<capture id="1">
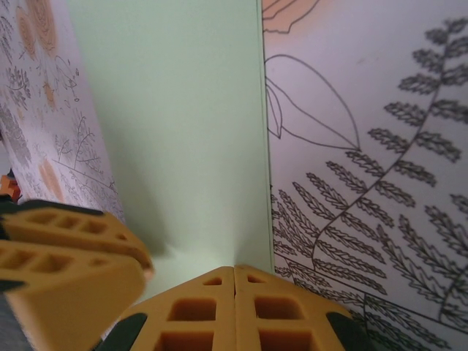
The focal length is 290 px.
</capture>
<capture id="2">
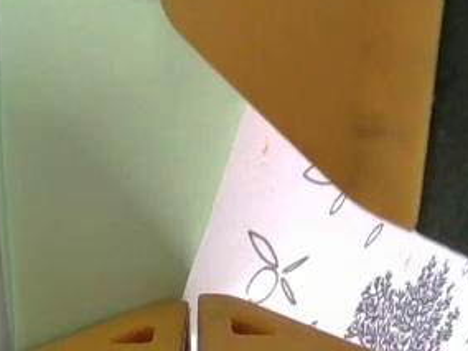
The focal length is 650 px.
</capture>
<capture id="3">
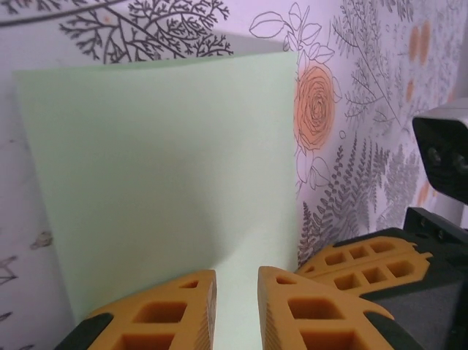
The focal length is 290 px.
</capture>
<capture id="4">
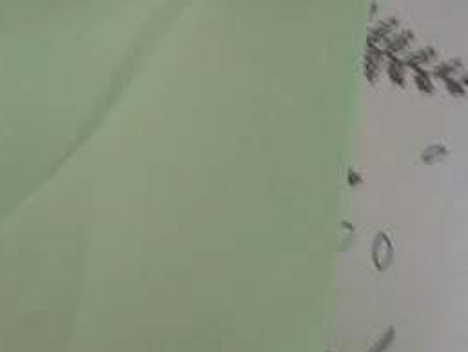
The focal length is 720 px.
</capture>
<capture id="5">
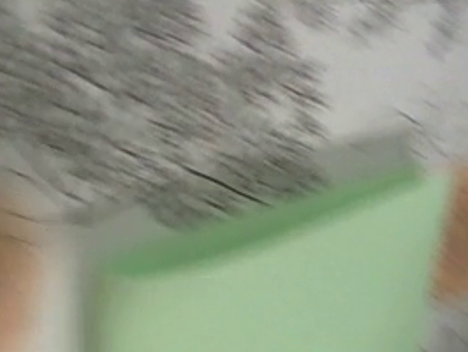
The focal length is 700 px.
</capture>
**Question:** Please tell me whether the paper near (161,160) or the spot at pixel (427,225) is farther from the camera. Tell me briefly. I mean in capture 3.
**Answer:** The spot at pixel (427,225).

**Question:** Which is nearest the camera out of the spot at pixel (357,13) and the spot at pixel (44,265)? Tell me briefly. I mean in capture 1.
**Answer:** The closer one is the spot at pixel (357,13).

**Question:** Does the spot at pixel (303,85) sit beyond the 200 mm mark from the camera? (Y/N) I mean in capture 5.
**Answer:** N

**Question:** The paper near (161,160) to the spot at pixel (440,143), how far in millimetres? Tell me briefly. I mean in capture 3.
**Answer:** I'd say 126 mm.

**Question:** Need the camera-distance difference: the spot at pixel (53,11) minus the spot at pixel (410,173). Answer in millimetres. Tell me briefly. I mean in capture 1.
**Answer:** 86 mm more distance.

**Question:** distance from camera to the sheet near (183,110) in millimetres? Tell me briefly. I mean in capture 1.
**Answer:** Looks like 85 mm.

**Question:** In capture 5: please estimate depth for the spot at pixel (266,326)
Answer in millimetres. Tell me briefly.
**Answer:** Looks like 151 mm.

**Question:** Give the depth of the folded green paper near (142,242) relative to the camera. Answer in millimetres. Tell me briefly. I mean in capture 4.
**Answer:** The folded green paper near (142,242) sits about 90 mm away.

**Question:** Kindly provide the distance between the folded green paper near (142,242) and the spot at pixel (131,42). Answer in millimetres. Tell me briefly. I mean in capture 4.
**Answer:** About 31 mm apart.

